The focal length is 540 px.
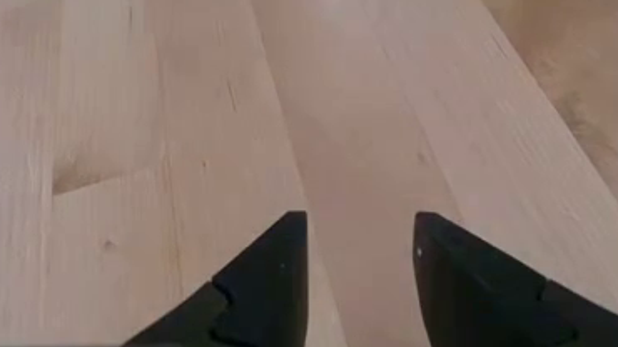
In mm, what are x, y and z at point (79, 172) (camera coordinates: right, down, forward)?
(-90, -1, 214)

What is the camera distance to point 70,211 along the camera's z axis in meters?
0.205

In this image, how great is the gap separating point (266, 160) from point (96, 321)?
0.078 meters

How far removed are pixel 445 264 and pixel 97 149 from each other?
0.557 feet

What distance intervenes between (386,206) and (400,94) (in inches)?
1.89

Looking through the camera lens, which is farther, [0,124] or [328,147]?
[0,124]

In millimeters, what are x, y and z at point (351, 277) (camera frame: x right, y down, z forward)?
(13, 32, 171)

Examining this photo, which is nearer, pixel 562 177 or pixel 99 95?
pixel 562 177

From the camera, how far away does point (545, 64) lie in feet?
0.657

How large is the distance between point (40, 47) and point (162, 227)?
0.129 metres

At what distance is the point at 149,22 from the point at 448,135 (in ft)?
0.498

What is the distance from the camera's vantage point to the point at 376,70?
214mm

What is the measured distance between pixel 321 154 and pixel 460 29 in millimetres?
79

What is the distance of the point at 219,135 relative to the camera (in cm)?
21.1

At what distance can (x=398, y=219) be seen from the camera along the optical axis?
179 mm

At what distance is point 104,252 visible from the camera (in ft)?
0.633

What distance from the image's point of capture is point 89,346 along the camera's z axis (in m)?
0.176

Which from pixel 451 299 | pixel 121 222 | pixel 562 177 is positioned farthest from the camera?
pixel 121 222

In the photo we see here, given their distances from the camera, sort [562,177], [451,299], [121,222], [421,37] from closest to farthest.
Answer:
[451,299], [562,177], [121,222], [421,37]

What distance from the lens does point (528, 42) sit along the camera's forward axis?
0.679ft

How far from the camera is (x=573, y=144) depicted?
181 millimetres

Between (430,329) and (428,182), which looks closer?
(430,329)

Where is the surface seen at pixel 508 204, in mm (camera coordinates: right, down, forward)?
(64, 10, 174)
